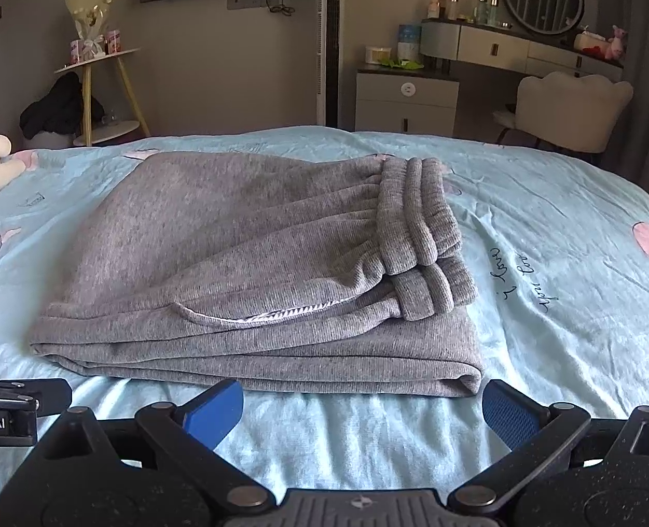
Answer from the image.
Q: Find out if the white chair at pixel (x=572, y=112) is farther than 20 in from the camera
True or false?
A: true
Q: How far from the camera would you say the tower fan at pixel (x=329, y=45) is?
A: 56.2 in
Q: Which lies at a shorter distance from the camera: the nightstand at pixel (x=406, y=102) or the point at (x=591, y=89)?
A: the point at (x=591, y=89)
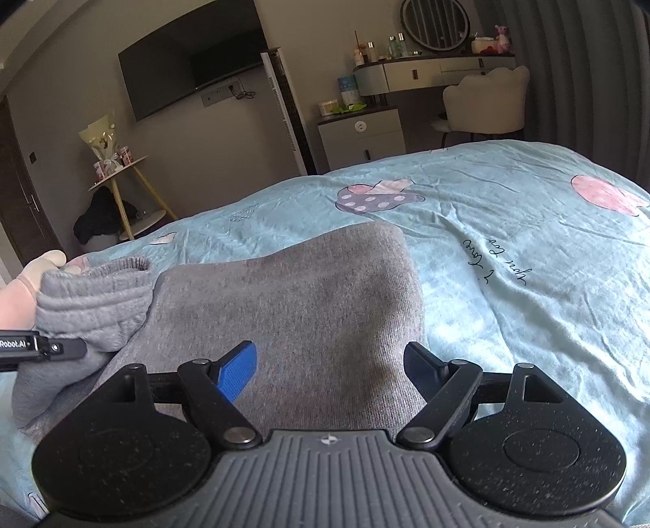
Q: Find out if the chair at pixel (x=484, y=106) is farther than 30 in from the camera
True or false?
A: true
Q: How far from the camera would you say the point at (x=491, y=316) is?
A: 9.1 in
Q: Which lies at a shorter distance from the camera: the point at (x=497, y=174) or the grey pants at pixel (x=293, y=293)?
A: the grey pants at pixel (x=293, y=293)
